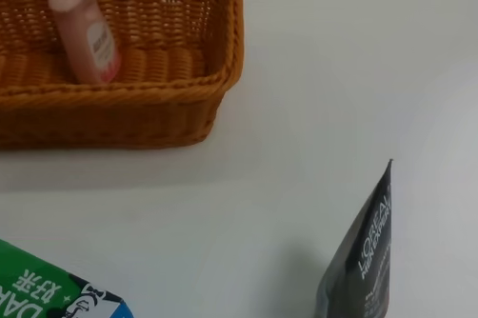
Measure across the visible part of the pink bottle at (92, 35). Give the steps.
Actual size ≈ 4.3 cm
Opposite edges: (64, 46), (109, 30)
Size in the image = √((109 − 64)² + (46 − 30)²) = 48 px
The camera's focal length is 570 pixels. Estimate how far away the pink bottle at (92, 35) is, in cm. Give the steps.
Depth = focal length × actual size ÷ size in the image = 570 × 4.3 ÷ 48 = 51.1 cm
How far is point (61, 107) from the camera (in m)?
0.436
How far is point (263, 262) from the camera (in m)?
0.440
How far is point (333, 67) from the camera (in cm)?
57.2
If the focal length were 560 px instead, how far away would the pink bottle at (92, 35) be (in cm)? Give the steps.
Depth = focal length × actual size ÷ size in the image = 560 × 4.3 ÷ 48 = 50.2 cm
